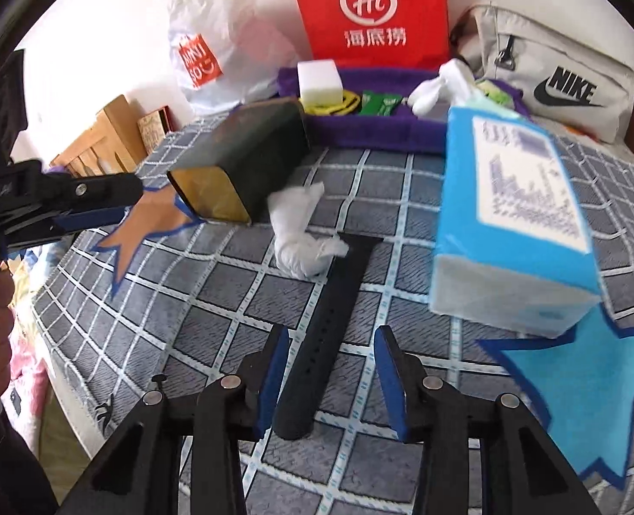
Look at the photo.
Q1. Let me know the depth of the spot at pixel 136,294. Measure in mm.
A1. 194 millimeters

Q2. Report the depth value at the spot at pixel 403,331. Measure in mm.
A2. 132 millimeters

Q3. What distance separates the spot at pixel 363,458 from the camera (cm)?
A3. 9.8 centimeters

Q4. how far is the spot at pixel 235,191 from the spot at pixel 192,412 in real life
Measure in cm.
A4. 15.1 centimeters

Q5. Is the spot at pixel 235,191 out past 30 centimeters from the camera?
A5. No

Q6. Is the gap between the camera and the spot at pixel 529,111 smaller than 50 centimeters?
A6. Yes

